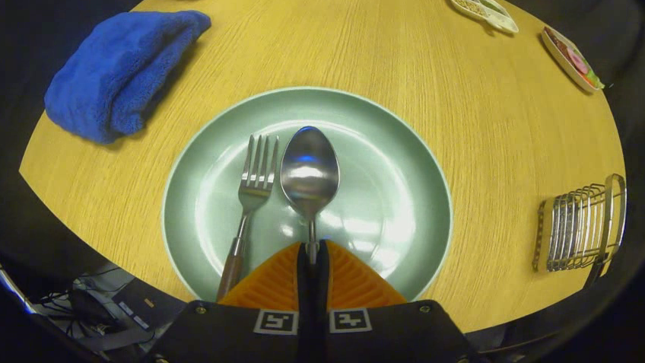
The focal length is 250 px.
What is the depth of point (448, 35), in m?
0.28
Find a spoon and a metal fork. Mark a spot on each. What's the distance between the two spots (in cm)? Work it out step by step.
Spoon: at (307, 169), depth ≈ 15.6 cm
Metal fork: at (257, 182), depth ≈ 16.8 cm
Difference in the image plane ≈ 3.7 cm
Depth difference = 16.8 − 15.6 = 1.2 cm
Straight-line distance = √(difference in the image plane² + depth difference²) = √(3.7² + 1.2²) = 3.9 cm
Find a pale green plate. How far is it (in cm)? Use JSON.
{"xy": [386, 218], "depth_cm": 16.6}
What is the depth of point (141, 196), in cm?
16.7
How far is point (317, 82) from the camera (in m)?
0.23
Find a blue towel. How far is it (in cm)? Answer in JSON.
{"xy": [105, 85], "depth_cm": 14.5}
